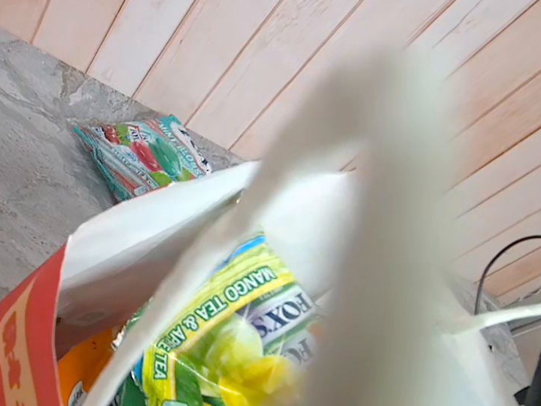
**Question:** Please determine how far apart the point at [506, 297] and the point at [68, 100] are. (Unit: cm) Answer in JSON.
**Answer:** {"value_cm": 75.8}

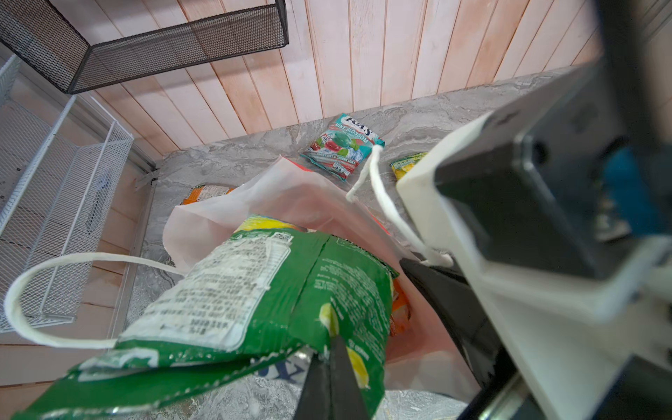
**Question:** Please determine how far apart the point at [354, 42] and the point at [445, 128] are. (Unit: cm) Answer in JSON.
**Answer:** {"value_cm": 26.7}

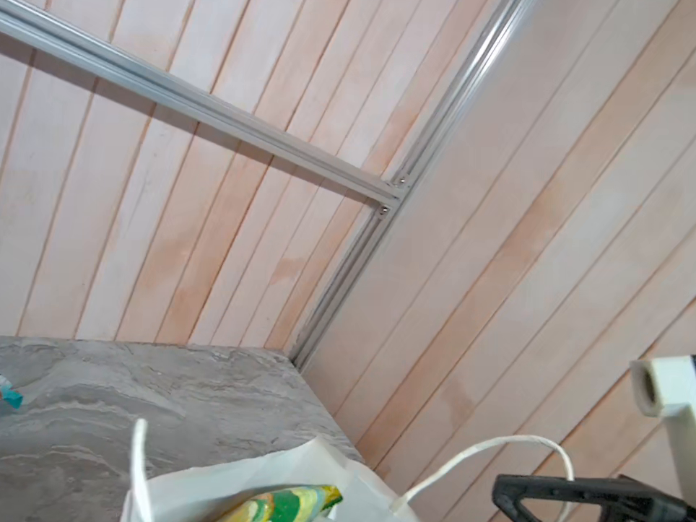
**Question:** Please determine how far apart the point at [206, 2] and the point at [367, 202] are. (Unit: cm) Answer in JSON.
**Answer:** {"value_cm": 46.5}

